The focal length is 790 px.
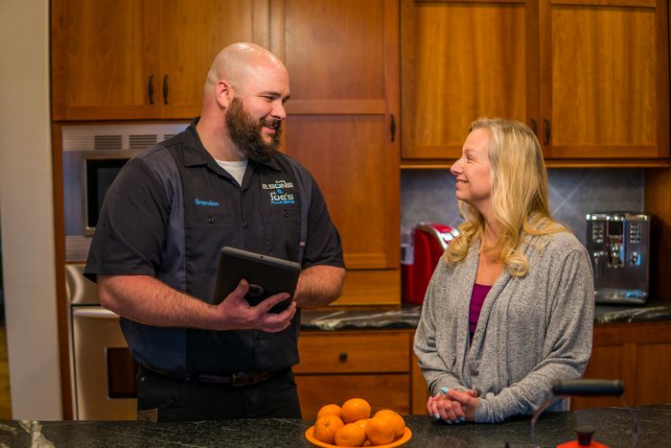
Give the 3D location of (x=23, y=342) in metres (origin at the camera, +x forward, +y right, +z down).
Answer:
(3.36, -1.32, 0.50)

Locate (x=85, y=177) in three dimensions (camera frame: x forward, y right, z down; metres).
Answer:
(3.35, -1.05, -0.19)

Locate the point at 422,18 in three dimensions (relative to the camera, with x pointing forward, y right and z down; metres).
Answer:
(3.46, 0.38, -0.89)

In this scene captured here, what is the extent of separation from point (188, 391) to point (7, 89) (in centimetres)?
187

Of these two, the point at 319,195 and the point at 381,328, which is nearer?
the point at 319,195

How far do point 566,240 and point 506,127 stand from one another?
34 centimetres

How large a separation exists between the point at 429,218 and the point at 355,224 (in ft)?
2.08

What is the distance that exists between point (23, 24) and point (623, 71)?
261cm

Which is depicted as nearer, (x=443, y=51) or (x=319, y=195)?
(x=319, y=195)

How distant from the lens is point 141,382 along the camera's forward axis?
2.09 m

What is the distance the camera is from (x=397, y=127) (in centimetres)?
344

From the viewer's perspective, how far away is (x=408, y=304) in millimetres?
3607

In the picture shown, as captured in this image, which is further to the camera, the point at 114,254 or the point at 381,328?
the point at 381,328

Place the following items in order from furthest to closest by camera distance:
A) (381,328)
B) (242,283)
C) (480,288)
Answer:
(381,328)
(480,288)
(242,283)

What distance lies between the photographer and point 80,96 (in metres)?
3.35

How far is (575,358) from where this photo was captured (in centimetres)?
183

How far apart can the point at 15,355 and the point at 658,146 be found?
2.99 metres

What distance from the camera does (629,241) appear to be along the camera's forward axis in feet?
11.5

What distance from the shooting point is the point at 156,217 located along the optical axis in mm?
2012

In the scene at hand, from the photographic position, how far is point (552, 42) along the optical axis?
11.5 feet

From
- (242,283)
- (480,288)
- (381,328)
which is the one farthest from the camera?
(381,328)

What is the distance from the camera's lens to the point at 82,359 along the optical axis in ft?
11.0

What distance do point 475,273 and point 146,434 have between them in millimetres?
898
